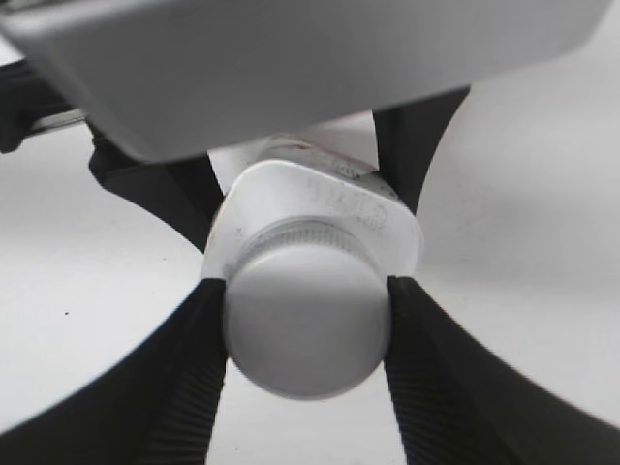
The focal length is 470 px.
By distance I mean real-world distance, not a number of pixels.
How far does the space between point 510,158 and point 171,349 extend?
198mm

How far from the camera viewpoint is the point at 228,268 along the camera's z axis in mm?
128

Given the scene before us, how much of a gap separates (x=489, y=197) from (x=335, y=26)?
208mm

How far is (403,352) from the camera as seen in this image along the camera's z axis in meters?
0.102

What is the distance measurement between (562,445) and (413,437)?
4.5cm

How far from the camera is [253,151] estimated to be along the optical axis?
0.225 metres

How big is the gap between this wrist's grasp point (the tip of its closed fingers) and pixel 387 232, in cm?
3.2

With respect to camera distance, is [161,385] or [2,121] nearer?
[161,385]

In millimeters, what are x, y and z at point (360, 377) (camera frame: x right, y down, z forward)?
(11, 38, 111)

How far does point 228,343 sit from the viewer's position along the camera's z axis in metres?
0.110

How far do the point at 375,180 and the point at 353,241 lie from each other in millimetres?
39

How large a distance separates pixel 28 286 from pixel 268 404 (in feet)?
0.452

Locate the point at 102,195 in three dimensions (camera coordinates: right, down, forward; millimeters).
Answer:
(-100, -9, 228)

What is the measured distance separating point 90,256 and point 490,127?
8.04 inches

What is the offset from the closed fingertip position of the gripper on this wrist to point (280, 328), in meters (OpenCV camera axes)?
(-0.006, 0.000, -0.014)

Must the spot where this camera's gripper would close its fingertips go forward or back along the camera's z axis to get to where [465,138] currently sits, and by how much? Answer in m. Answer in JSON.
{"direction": "forward", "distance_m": 0.108}

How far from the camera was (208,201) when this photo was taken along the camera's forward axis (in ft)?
0.508

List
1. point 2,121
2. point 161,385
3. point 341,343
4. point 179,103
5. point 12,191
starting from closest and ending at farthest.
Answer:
point 179,103
point 161,385
point 341,343
point 2,121
point 12,191

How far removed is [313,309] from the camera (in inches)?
4.20

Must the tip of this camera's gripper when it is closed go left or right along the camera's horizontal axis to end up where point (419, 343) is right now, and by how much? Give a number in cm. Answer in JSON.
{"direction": "right", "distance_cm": 2.2}

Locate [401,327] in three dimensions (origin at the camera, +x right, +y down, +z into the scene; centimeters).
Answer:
(1.9, 2.4, 10.3)

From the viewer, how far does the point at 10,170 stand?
22.3 centimetres

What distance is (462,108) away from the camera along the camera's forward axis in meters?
0.226

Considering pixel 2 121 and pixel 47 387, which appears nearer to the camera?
pixel 2 121

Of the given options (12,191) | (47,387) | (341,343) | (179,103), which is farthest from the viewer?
(47,387)

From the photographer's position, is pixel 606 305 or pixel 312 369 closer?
pixel 312 369

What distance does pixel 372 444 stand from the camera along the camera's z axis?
27.2 cm
